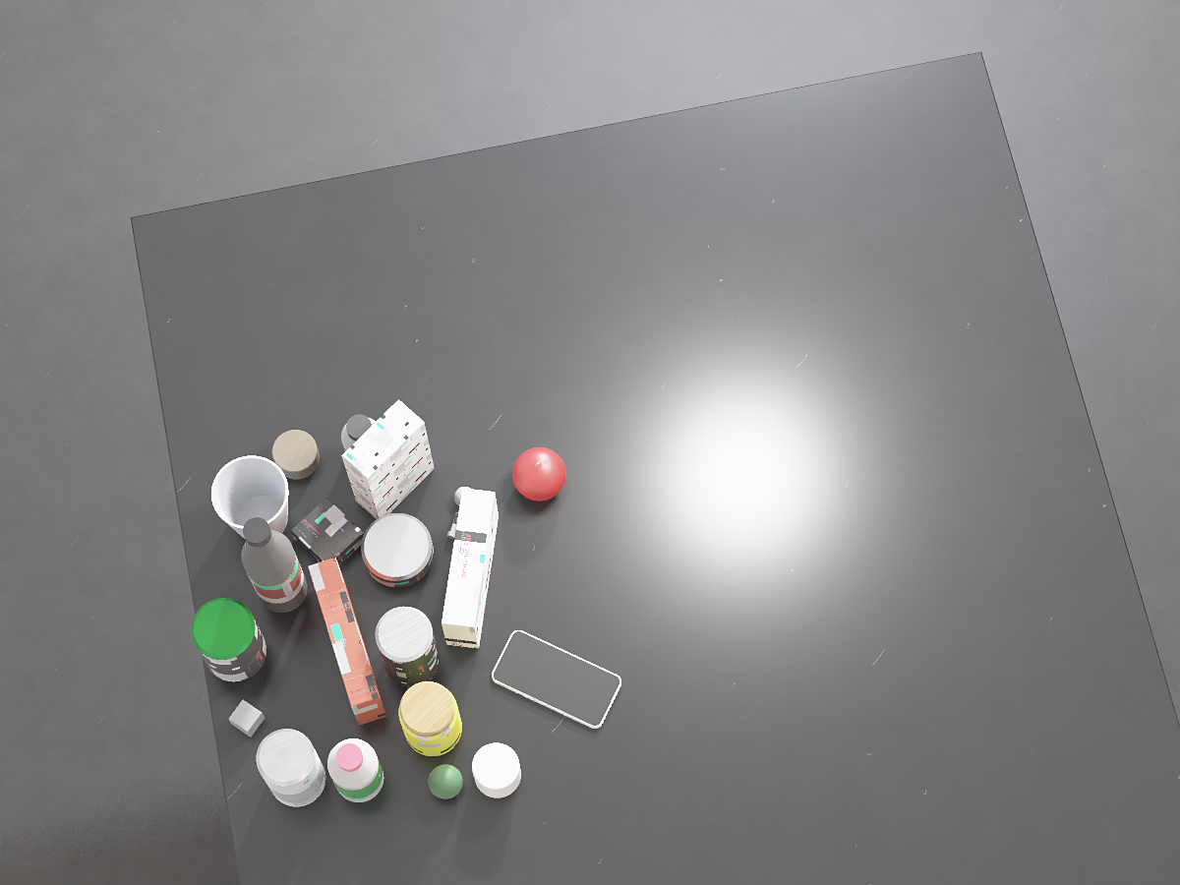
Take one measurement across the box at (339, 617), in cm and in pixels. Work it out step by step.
Actual size ≈ 19.3 cm
Opposite edges: (322, 561), (371, 720)
Size in the image = √((371 - 322)² + (720 - 561)²) = 166 px
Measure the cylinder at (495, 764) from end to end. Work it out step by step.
Actual size ≈ 6.2 cm
Opposite edges: (491, 743), (501, 796)
Size in the image = √((501 - 491)² + (796 - 743)²) = 54 px
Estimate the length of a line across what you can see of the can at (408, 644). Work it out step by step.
Actual size ≈ 6.4 cm
Opposite edges: (380, 653), (434, 637)
Size in the image = √((434 - 380)² + (653 - 637)²) = 56 px
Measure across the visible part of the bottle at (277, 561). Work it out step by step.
Actual size ≈ 5.8 cm
Opposite edges: (248, 574), (295, 554)
Size in the image = √((295 - 248)² + (574 - 554)²) = 51 px
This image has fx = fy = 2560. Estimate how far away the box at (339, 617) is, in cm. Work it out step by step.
Distance = focal length · actual size / size in the image = 2560 · 19.3 / 166 = 297.6 cm
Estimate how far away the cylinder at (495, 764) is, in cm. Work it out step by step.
Distance = focal length · actual size / size in the image = 2560 · 6.2 / 54 = 293.9 cm
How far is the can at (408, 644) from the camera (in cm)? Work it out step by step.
Distance = focal length · actual size / size in the image = 2560 · 6.4 / 56 = 292.6 cm
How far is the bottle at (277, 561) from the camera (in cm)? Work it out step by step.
Distance = focal length · actual size / size in the image = 2560 · 5.8 / 51 = 291.1 cm
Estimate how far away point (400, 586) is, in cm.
305.9
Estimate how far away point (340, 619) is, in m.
2.957
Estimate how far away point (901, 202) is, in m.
3.229
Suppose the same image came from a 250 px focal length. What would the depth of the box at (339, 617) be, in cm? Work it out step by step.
Distance = focal length · actual size / size in the image = 250 · 19.3 / 166 = 29.1 cm
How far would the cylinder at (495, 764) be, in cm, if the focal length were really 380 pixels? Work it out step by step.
Distance = focal length · actual size / size in the image = 380 · 6.2 / 54 = 43.6 cm
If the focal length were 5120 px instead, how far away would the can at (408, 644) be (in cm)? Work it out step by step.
Distance = focal length · actual size / size in the image = 5120 · 6.4 / 56 = 585.1 cm
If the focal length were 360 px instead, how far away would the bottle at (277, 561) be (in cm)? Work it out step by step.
Distance = focal length · actual size / size in the image = 360 · 5.8 / 51 = 40.9 cm
